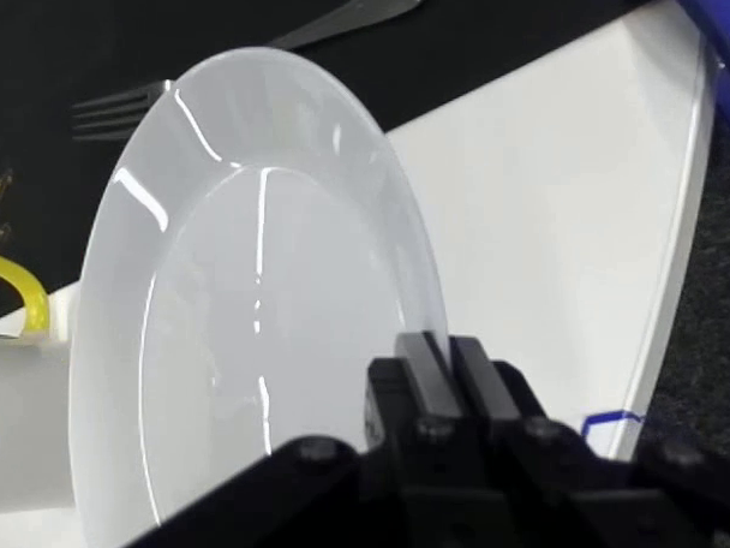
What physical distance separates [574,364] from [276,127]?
0.12 meters

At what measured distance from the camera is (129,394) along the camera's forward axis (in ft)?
0.90

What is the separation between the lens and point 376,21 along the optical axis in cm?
32.7

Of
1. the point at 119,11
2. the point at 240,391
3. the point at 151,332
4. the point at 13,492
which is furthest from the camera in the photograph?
the point at 119,11

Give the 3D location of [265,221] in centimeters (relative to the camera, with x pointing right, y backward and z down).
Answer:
(-3.0, -24.4, -1.6)

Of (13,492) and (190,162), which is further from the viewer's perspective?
(13,492)

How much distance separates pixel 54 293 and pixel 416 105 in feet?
0.70

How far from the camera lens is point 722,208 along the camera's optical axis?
98.6cm

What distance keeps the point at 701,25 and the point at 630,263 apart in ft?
0.24

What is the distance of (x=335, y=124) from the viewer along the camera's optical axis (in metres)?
0.21

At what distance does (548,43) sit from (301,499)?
0.23 meters

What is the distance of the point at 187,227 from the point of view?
267 millimetres

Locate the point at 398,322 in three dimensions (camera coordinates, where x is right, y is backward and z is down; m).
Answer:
(0.008, -0.207, 0.012)

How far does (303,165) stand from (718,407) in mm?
854

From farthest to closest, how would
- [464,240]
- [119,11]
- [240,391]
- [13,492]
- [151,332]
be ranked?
[119,11]
[13,492]
[464,240]
[151,332]
[240,391]

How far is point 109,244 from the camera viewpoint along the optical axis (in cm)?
27.0

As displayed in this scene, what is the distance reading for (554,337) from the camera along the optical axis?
0.28m

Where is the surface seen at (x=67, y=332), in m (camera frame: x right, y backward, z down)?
(-0.149, -0.398, 0.029)

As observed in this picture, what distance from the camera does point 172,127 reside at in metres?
0.25

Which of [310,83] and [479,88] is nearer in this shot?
[310,83]

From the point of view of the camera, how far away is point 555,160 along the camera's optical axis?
28.6 centimetres

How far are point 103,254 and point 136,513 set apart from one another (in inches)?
3.45

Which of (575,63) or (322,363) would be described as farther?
(575,63)
